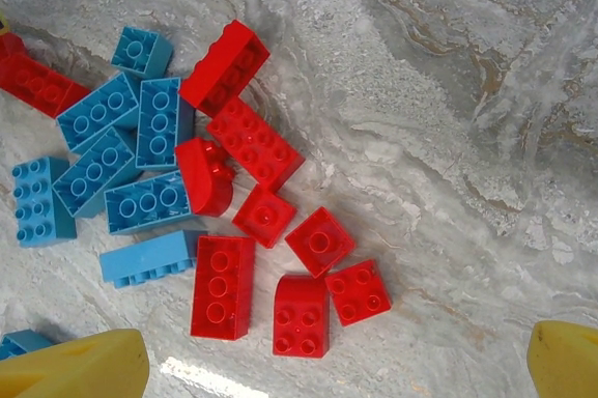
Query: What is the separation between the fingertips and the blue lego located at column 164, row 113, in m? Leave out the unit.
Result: 0.240
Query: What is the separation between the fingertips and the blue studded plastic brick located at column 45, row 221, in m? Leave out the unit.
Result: 0.292
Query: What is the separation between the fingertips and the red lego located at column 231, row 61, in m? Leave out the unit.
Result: 0.221
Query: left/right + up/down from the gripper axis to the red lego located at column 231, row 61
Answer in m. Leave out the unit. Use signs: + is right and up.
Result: (-0.067, 0.036)
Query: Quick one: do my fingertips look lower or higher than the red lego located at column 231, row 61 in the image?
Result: lower
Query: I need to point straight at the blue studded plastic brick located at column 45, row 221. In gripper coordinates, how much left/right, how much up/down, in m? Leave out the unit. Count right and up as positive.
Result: (-0.211, -0.073)
